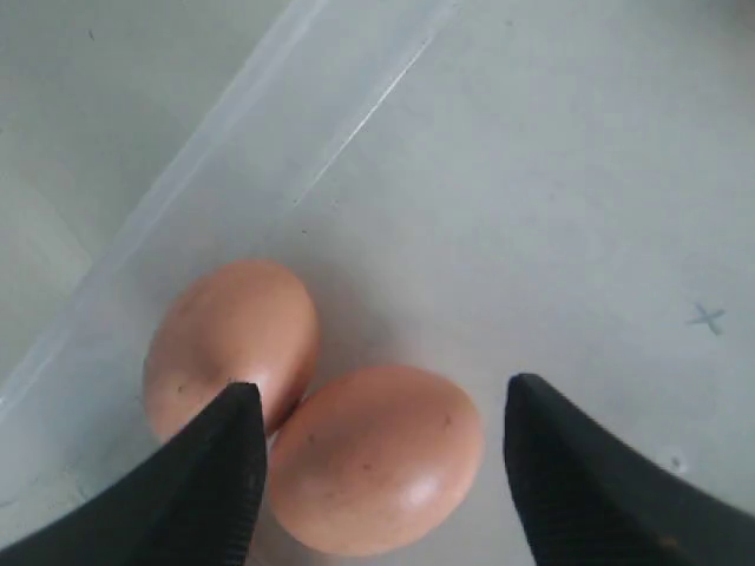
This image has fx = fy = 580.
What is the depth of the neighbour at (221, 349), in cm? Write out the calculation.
True size ≈ 4.2 cm
Opposite edges: (148, 356), (318, 341)
Size in the image = √((318 − 148)² + (356 − 341)²) = 171 px
Distance from the camera = focal length × true size ÷ size in the image = 580 × 4.2 ÷ 171 = 14.2 cm
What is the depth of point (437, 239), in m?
0.173
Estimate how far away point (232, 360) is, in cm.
13.6
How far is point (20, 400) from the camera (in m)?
0.212
